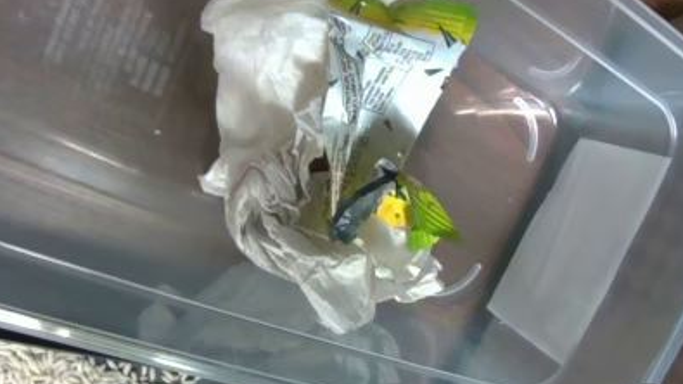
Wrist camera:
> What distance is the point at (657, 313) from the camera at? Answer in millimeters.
Depth: 189 millimeters.
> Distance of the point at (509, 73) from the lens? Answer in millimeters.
Around 247 millimeters.
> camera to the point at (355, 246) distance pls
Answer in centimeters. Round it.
It's 19 centimeters away.
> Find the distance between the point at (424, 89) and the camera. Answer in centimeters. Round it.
Maybe 19 centimeters.
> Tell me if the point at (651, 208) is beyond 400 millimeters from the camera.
no
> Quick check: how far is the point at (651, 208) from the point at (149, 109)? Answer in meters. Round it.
I get 0.19 meters.
